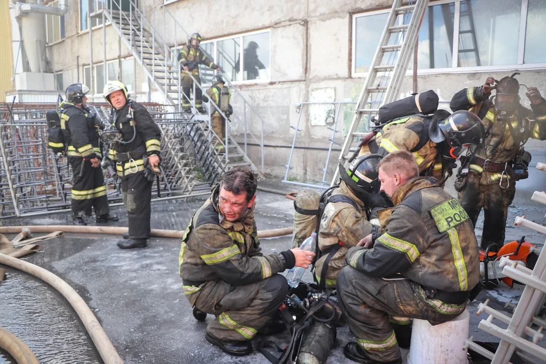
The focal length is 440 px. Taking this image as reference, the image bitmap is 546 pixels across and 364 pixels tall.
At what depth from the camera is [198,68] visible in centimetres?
1114

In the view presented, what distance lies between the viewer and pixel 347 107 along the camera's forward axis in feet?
29.3

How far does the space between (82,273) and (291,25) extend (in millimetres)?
7200

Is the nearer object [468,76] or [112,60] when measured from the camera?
[468,76]

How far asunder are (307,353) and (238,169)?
1.27 m

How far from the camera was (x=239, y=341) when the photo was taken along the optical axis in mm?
3068

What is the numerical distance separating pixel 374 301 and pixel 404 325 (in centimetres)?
52

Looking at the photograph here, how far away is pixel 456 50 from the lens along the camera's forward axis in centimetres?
758

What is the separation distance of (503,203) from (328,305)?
274cm

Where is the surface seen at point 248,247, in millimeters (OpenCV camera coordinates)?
(-176, 468, 3199)

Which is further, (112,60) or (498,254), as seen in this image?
(112,60)

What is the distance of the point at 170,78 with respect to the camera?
36.9 feet

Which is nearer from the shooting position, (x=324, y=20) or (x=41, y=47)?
(x=324, y=20)

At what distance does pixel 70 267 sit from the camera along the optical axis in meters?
4.82

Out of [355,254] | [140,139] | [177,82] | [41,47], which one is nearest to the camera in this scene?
[355,254]

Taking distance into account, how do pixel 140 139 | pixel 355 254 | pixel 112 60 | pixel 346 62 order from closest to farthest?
pixel 355 254, pixel 140 139, pixel 346 62, pixel 112 60

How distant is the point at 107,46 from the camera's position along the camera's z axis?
50.9 ft

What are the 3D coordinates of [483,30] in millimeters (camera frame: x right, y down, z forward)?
(3488, -2506, 7379)

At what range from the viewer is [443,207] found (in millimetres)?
2574

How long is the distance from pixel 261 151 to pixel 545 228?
355 inches

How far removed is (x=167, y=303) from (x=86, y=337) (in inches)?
30.8

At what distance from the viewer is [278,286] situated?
10.0 feet

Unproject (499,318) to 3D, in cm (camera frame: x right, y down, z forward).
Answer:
(119, 72, 233)
